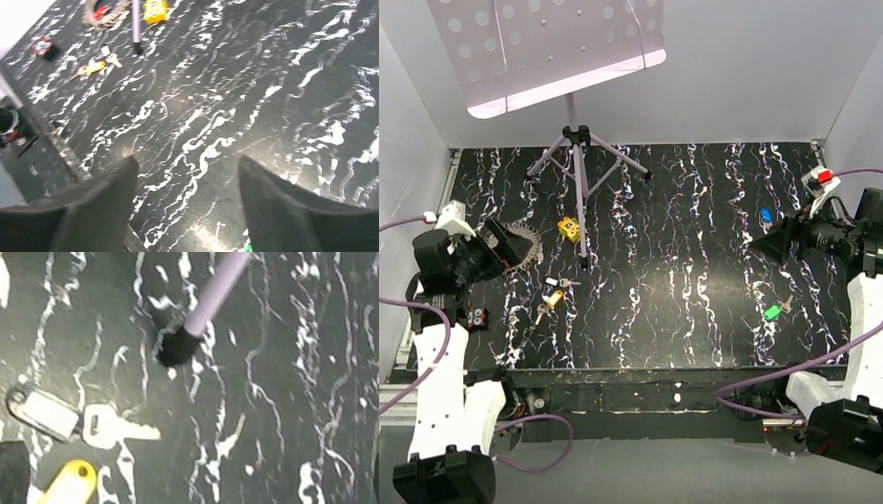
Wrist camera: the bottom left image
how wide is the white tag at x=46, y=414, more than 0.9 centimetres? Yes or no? Yes
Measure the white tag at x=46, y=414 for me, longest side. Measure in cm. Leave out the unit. 4.5
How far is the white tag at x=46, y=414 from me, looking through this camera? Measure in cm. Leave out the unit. 34.0
